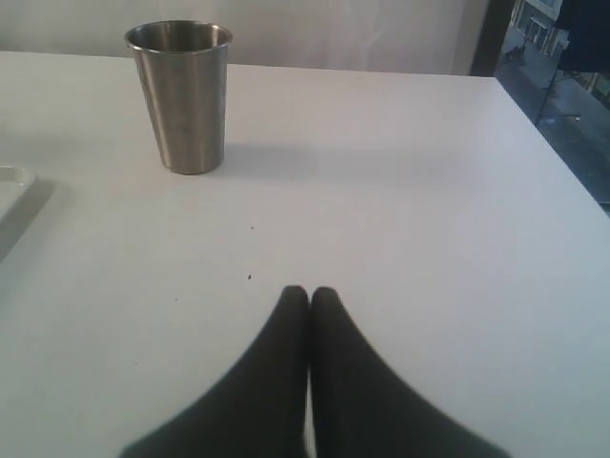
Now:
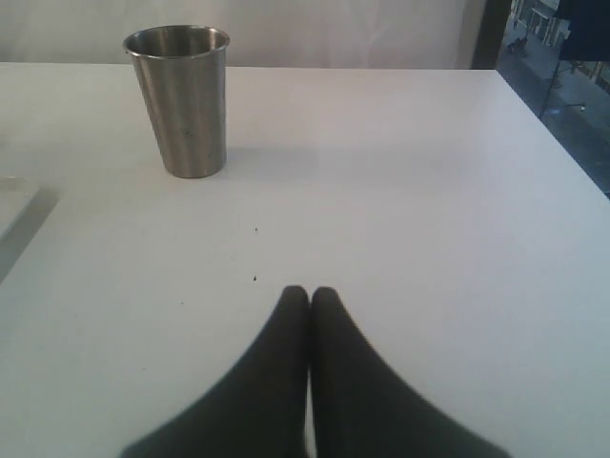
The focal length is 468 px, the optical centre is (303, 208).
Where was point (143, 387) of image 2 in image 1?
[135, 382]
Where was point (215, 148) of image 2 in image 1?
[214, 145]
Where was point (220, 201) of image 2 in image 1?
[217, 198]
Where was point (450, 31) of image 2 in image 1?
[450, 36]
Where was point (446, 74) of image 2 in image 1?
[445, 80]
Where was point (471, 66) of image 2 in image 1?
[470, 72]
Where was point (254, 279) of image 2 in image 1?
[249, 277]
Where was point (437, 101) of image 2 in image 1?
[436, 106]
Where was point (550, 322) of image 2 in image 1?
[541, 328]
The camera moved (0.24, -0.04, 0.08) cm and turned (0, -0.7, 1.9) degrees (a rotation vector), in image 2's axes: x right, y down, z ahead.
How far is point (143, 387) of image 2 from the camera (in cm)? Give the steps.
Same point in image 1: (135, 382)
Lens distortion: small
With the camera's turn undone = (135, 382) rotated by (0, 0.7, -1.9) degrees = (147, 387)
Disparity in x = 147 - 143 = 4 px, too small to triangulate
Estimated depth ≈ 27.3 cm
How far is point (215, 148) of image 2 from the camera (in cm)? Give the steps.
Same point in image 1: (214, 145)
Lens distortion: small
With the camera's turn undone = (214, 145) rotated by (0, 0.7, -1.9) degrees = (218, 148)
Disparity in x = 218 - 215 = 3 px, too small to triangulate
Estimated depth ≈ 45.1 cm
